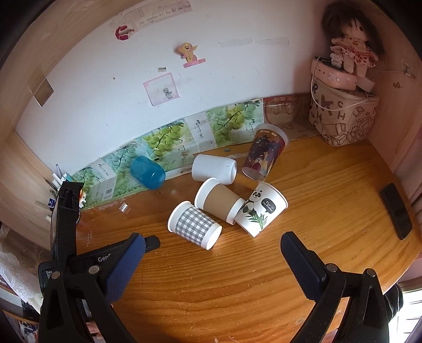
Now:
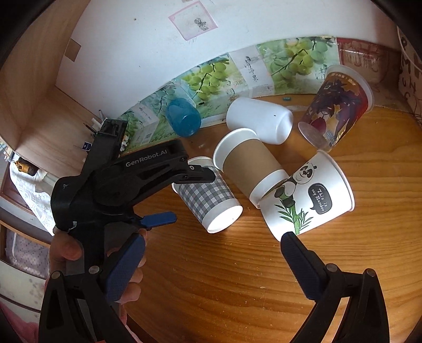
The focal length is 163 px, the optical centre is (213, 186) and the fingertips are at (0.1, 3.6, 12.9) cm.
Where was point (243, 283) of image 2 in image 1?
[240, 274]
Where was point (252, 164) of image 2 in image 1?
[223, 199]
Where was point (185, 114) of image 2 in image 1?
[154, 170]
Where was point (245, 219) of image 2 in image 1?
[224, 235]
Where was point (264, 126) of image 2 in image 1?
[222, 174]
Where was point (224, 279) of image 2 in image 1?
[226, 278]
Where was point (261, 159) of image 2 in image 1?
[227, 195]
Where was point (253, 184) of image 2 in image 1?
[228, 211]
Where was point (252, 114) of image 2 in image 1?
[212, 167]
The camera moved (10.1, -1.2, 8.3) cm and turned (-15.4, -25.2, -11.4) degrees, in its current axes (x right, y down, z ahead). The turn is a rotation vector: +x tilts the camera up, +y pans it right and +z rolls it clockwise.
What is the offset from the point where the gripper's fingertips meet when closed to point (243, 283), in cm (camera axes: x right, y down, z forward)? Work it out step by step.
Same point in image 1: (240, 274)
Lens distortion: too large to triangulate
Depth by eye ≈ 17.3 cm
Right of the camera ≈ 3.6 cm
Down from the camera ≈ 12.0 cm
From the fingertips = (right, down, depth) − fingertips = (3.6, 12.0, 17.3) − (0.1, 3.6, 12.9) = (3.5, 8.4, 4.4) cm
If I closed now, would that point be between the fingertips? no
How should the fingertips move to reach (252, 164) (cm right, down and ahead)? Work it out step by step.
Same point in image 1: (223, 199)
Lens distortion: small
Corrected for the turn = (223, 199) rotated by (15.4, 25.2, 11.4) degrees = (304, 163)
Parallax in x = 304 − 252 = 52 px
Pixels from centre = 304 − 213 = 91 px
Depth = (focal length × move right − pixels from centre × move ahead) ÷ parallax = (163 × 10.1 − 91 × 8.3) ÷ 52 = (1646.3 − 755.3) ÷ 52 = 891 ÷ 52 = 17.1 cm
Right of the camera = (x − centre x) × depth ÷ focal length = (252 − 213) × 17.1 ÷ 163 = 4.1 cm
Down from the camera = (y − centre y) × depth ÷ focal length = (164 − 186) × 17.1 ÷ 163 = -2.3 cm
From the fingertips = (right, down, depth) − fingertips = (4.1, -2.3, 17.1) − (0.1, 3.6, 12.9) = (4.0, -5.9, 4.2) cm
If I closed now, would that point be between the fingertips? no
